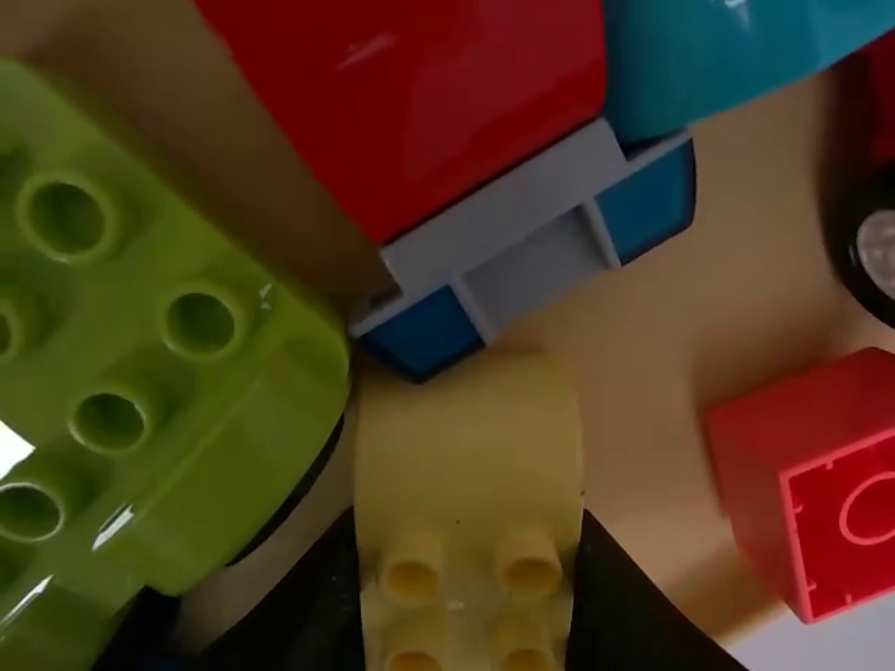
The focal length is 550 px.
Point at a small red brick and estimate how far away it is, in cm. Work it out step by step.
Position in the image: (769, 463)
Edges: (788, 377), (870, 599)
Size in the image = sqrt((870 - 788)^2 + (599 - 377)^2) = 237 px
Actual size: about 3.7 cm
Distance = focal length * actual size / size in the image = 550 * 3.7 / 237 = 8.6 cm
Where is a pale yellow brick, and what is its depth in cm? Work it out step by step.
Position in the image: (469, 453)
Edges: (355, 511), (582, 511)
Size in the image = 582 - 355 = 227 px
Actual size: about 3.0 cm
Distance = focal length * actual size / size in the image = 550 * 3.0 / 227 = 7.3 cm
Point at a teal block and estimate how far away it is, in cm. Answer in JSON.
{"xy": [741, 58], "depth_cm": 5.4}
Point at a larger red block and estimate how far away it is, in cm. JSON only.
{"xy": [435, 105], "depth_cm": 5.4}
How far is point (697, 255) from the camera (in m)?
0.087
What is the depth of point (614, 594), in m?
0.064
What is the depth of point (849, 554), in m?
0.085
